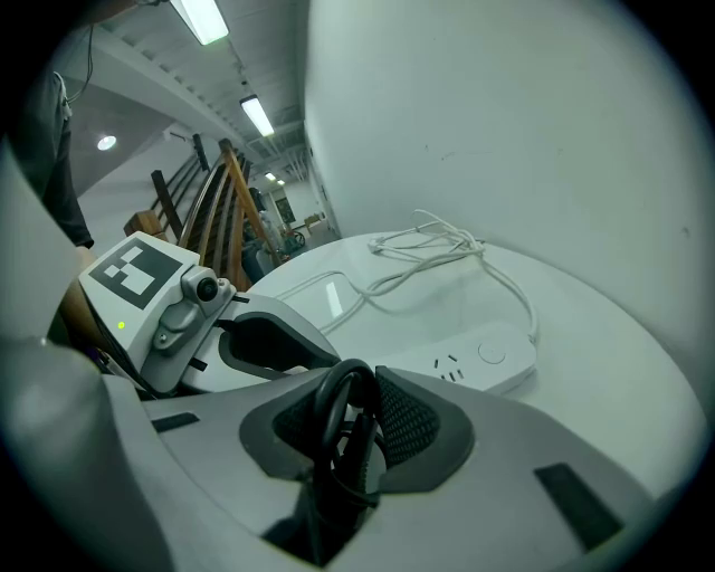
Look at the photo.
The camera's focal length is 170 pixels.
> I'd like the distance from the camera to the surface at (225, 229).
64.7 inches from the camera.
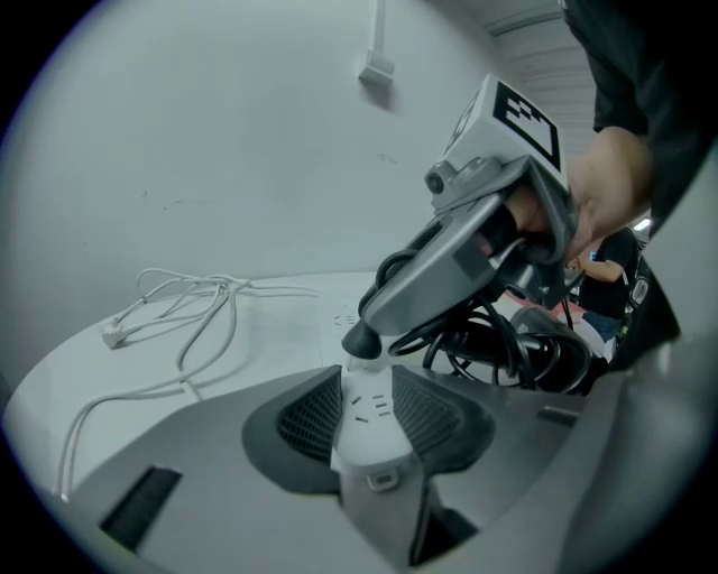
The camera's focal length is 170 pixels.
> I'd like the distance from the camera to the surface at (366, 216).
16.9 inches from the camera.
